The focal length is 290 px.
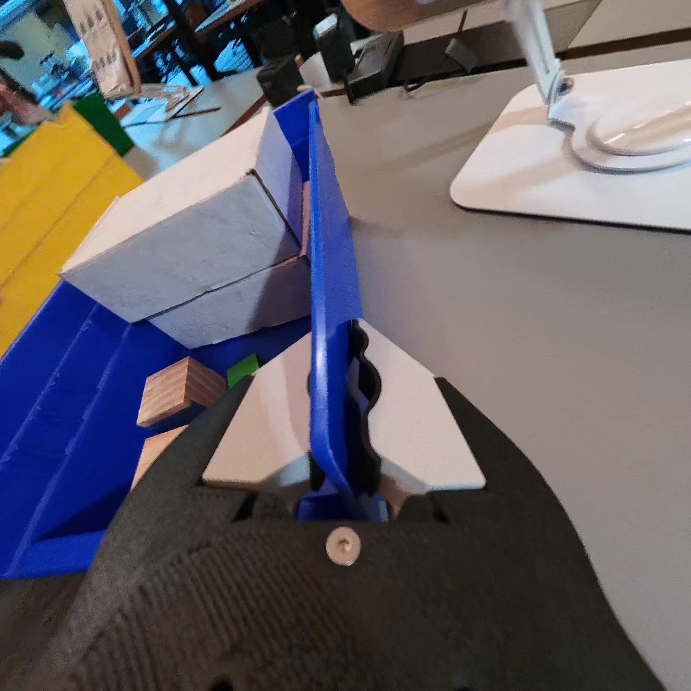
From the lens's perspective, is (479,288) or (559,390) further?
(479,288)

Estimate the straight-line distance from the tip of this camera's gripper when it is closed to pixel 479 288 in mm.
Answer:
108

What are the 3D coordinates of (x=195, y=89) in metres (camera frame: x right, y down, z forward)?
(-0.473, -0.811, 0.917)

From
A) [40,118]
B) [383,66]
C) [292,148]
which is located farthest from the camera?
[40,118]

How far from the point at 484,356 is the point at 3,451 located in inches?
10.85

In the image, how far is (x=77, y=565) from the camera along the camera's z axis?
13.1 centimetres

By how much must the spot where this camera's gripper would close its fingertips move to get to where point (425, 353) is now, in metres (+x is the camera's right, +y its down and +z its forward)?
(0.053, 0.020, 0.041)

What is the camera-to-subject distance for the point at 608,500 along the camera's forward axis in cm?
12.6

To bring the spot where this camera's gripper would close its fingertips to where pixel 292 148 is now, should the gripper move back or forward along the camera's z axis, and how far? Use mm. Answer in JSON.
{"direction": "forward", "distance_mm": 92}

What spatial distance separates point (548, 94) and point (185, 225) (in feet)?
0.945

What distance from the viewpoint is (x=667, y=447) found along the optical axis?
12.7cm

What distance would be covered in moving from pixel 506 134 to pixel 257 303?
0.871 ft

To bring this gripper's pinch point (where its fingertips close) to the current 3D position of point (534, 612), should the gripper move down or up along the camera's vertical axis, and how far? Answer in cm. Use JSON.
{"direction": "down", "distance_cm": 5.4}

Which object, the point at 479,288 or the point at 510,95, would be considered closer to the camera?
the point at 479,288

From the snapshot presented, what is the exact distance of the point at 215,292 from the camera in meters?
0.209

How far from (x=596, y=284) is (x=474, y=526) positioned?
0.183 meters

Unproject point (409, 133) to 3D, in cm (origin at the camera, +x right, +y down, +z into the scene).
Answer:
(7.2, -24.0, 32.8)

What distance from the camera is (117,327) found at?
229 mm

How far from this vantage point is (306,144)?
24.1cm

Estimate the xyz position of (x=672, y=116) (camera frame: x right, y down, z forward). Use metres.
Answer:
(0.216, -0.151, 0.192)

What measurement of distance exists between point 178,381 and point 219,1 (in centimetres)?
491.9

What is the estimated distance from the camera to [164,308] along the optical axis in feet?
0.723

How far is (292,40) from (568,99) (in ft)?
1.568

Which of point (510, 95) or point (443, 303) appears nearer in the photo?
point (443, 303)

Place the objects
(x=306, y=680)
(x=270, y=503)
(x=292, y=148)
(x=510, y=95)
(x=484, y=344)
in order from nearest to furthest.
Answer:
1. (x=306, y=680)
2. (x=270, y=503)
3. (x=484, y=344)
4. (x=292, y=148)
5. (x=510, y=95)

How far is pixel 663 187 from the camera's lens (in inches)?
7.05

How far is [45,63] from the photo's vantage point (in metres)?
3.998
